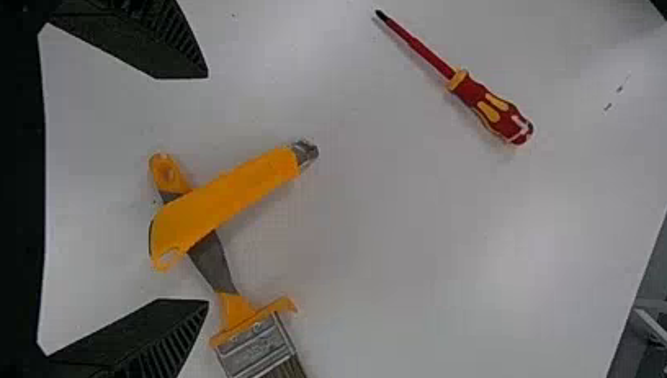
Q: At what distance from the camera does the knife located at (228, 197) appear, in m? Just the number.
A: 0.250
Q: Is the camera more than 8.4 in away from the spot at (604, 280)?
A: yes
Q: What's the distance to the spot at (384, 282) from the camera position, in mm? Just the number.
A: 311
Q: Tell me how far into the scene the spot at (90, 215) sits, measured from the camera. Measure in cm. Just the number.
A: 25.5
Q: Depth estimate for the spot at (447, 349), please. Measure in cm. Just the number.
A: 31.7
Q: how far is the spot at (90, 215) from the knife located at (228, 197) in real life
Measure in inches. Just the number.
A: 3.9
